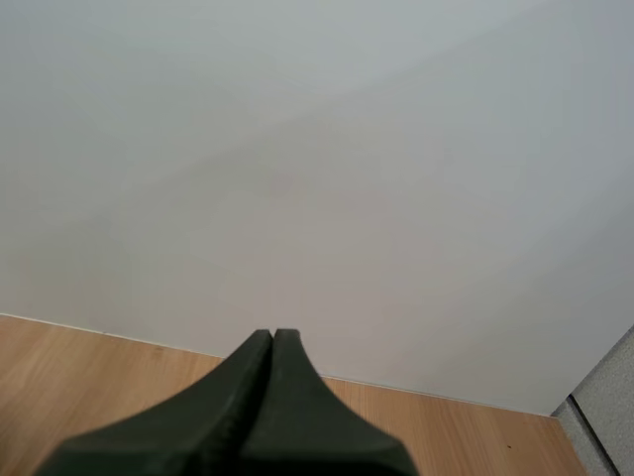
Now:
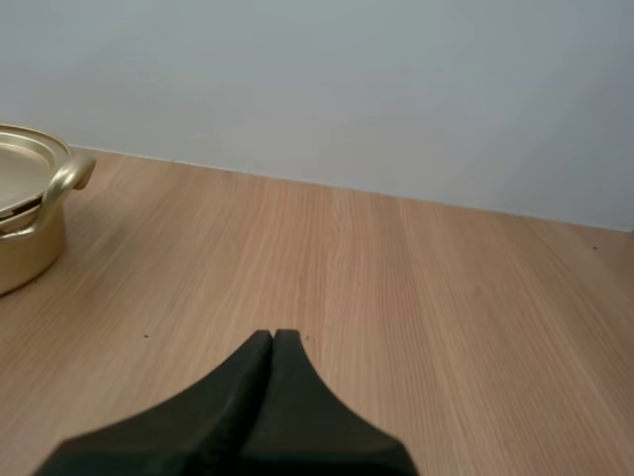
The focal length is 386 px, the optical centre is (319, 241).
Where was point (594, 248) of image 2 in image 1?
[508, 443]
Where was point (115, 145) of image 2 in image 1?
[44, 316]
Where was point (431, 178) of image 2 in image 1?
[358, 364]
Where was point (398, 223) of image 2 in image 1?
hidden
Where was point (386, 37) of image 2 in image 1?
[311, 259]
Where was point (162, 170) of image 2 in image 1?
[90, 349]
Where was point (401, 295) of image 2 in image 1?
out of view
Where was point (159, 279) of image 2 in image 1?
out of view
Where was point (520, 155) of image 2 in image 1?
[442, 351]
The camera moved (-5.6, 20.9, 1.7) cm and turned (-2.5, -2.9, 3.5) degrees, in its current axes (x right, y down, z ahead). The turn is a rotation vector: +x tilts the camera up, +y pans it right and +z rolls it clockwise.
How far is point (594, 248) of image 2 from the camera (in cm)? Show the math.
In image 1: (508, 443)
Lens distortion: small
Without the rotation = (508, 443) rotated by (2.5, 2.9, -3.5) degrees = (540, 415)
Shift in y = 415 - 248 = 167 px
Pixels from centre = 415 - 241 = 174 px
Depth = (focal length · move down - pixels from centre · move ahead) / shift = (386 · 20.9 - 174 · 1.7) / 167 = (8067.4 - 295.8) / 167 = 7771.6 / 167 = 46.5 cm
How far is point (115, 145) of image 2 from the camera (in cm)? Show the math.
In image 1: (44, 316)
Lens distortion: small
Without the rotation = (44, 316) rotated by (2.5, 2.9, -3.5) degrees = (79, 312)
Shift in y = 312 - 145 = 167 px
Pixels from centre = 312 - 241 = 71 px
Depth = (focal length · move down - pixels from centre · move ahead) / shift = (386 · 20.9 - 71 · 1.7) / 167 = (8067.4 - 120.7) / 167 = 7946.7 / 167 = 47.6 cm
